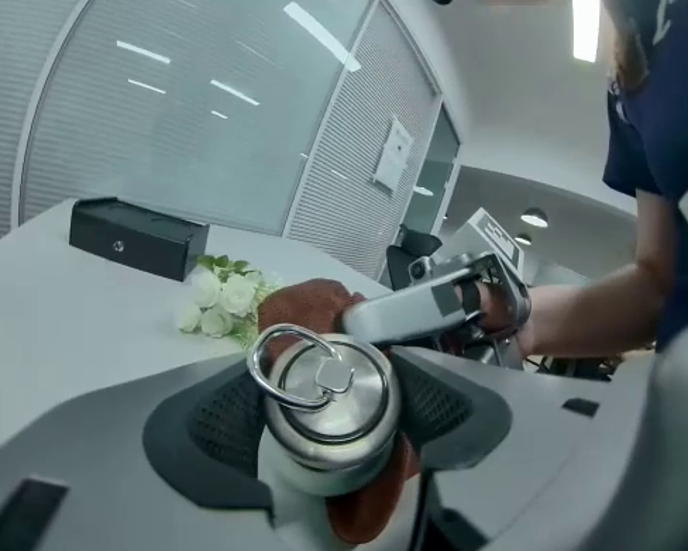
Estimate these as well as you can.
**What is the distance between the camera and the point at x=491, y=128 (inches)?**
about 82.8 inches

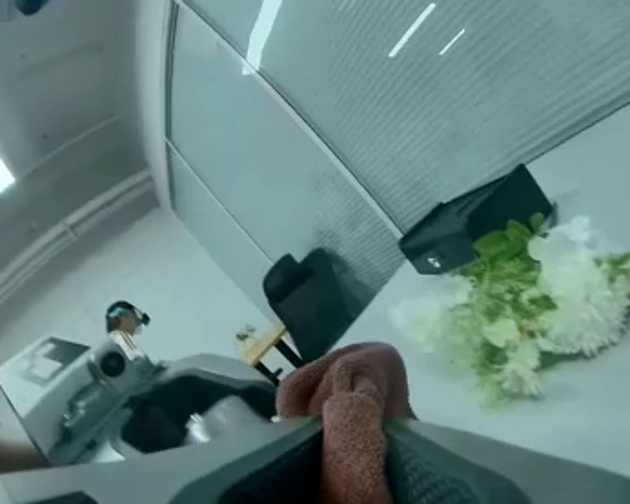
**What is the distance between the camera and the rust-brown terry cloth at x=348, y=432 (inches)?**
about 3.2 inches

